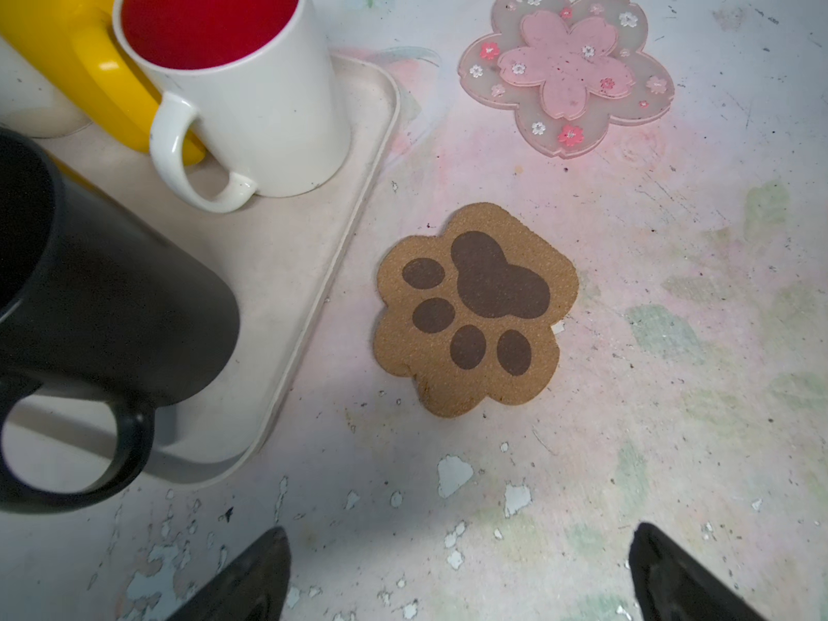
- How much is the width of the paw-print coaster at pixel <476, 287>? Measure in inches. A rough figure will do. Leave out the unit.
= 5
